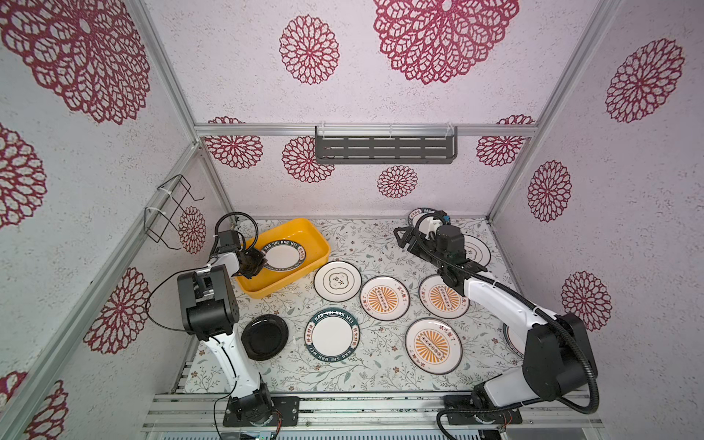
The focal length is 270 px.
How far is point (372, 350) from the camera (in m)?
0.864
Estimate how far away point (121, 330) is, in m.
0.671
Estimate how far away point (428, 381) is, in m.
0.810
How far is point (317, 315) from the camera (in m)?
0.920
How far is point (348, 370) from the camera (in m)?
0.830
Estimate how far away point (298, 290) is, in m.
1.004
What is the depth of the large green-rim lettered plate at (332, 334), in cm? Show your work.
Physical size ~ 18.0 cm
Edges: (313, 314), (352, 354)
Apparent size = sqrt((352 - 313)**2 + (354 - 314)**2) = 56 px
Depth = focal length * physical size / apparent size = 270 * 18.0 / 56 = 86.8 cm
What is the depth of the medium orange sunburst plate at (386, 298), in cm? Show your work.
Physical size ~ 17.5 cm
Edges: (369, 315), (402, 282)
Apparent size = sqrt((402 - 369)**2 + (315 - 282)**2) = 47 px
Depth = focal length * physical size / apparent size = 270 * 17.5 / 47 = 100.5 cm
